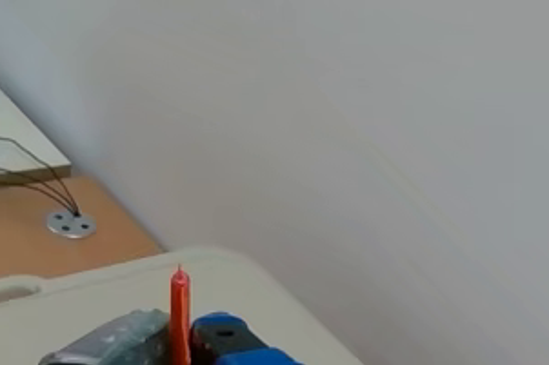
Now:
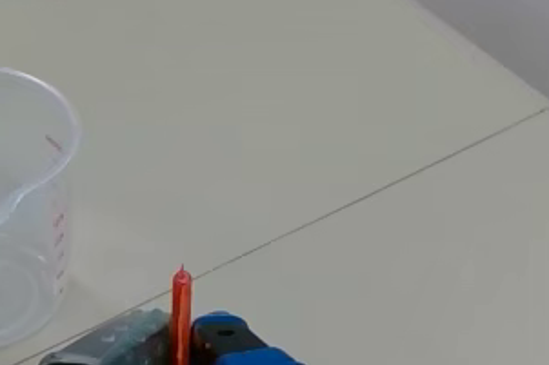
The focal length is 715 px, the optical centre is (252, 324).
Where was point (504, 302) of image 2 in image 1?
out of view
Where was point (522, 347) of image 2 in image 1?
out of view
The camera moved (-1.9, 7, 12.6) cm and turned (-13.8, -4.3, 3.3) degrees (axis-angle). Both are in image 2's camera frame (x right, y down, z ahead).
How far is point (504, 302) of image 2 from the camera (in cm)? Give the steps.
In image 1: out of view, so can't triangulate
Depth ≈ 37.0 cm
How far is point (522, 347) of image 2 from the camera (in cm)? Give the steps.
In image 1: out of view, so can't triangulate
Depth ≈ 35.4 cm
